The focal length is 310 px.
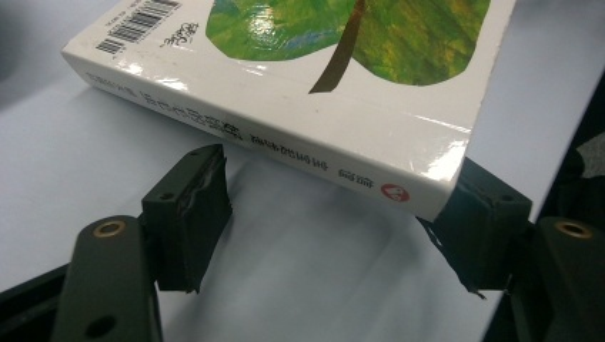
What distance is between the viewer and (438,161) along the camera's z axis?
6.5 cm

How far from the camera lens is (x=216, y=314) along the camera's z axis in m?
0.095

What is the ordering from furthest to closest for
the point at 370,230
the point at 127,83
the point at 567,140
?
the point at 567,140 → the point at 370,230 → the point at 127,83

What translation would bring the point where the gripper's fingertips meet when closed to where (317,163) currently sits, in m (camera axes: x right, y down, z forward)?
(-0.006, -0.004, -0.036)

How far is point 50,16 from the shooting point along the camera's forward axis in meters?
0.127

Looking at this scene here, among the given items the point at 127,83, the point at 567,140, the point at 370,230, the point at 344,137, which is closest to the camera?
the point at 344,137

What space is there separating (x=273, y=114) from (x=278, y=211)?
45mm

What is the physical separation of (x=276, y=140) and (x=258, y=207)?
0.128 feet

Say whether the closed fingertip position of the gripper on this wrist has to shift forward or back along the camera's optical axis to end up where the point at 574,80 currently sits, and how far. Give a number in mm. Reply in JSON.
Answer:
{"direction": "forward", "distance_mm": 40}

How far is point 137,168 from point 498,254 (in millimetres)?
110

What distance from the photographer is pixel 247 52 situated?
0.085 metres

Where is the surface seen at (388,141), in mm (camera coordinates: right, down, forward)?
(19, -6, 68)

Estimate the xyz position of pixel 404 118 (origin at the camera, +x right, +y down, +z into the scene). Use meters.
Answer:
(0.023, -0.012, 0.070)

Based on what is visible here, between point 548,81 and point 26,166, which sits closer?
point 26,166

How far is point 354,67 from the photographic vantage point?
78mm

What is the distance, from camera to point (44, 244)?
9.6cm

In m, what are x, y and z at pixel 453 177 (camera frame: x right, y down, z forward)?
(0.031, 0.001, 0.063)

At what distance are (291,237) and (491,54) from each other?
0.257ft

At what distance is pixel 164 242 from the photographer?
6.5 centimetres

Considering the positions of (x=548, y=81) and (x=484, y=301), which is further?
(x=548, y=81)

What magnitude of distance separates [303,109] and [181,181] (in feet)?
0.108

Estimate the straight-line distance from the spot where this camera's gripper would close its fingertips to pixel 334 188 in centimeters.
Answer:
0.6

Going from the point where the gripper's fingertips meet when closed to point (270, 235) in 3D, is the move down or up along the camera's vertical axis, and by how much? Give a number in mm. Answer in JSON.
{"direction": "down", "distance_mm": 20}

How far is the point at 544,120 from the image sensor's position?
0.140 metres

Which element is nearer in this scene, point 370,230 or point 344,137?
point 344,137

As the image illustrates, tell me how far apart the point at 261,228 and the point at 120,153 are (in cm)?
5.7

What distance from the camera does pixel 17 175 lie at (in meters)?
0.103
